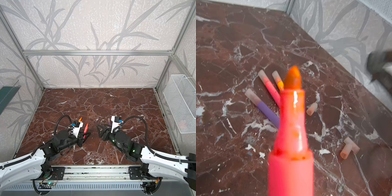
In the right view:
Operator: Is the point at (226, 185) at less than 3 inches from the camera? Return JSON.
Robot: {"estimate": false}
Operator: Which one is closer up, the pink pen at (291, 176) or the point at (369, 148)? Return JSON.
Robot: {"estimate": "pink pen at (291, 176)"}
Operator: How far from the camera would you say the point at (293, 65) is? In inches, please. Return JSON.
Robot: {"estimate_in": 19.0}
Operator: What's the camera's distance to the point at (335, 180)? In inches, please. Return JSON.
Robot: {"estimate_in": 10.9}
